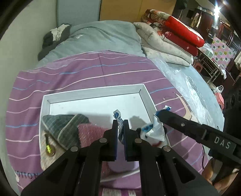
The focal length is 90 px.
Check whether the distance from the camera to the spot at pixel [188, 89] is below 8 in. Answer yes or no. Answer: No.
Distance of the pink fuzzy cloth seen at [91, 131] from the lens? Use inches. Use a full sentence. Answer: The z-distance from the camera to the pink fuzzy cloth seen at [91, 131] is 5.5 in.
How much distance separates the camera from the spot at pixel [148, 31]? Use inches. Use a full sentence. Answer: In camera coordinates, the spot at pixel [148, 31] has a depth of 19.5 in.
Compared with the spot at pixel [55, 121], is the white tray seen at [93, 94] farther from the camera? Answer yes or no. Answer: Yes.
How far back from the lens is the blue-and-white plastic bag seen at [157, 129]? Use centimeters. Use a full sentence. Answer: The distance from the camera to the blue-and-white plastic bag seen at [157, 129] is 15.8 cm.
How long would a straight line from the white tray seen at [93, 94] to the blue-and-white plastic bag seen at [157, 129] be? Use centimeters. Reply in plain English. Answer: Straight-line distance, the white tray seen at [93, 94] to the blue-and-white plastic bag seen at [157, 129]: 16.3 cm.
